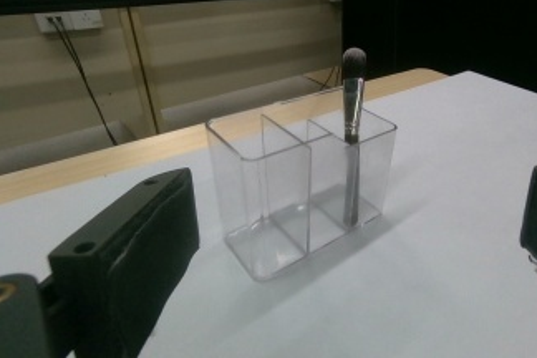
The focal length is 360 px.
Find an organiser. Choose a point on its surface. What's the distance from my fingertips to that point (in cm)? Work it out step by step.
Where the fingertips would meet: at (354, 183), depth ~ 11.4 cm
Organiser: at (302, 181), depth ~ 22.9 cm
Forward = object depth - fingertip depth = 22.9 - 11.4 = 11.5 cm
Right of the fingertips ~ -2.3 cm
Down from the fingertips ~ 0.6 cm
Total distance = sqrt(forward**2 + right**2 + down**2) = sqrt(11.5**2 + (-2.3)**2 + 0.6**2) = 11.7 cm
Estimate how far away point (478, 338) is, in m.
0.220
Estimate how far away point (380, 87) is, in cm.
63.2
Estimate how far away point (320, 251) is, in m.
0.277
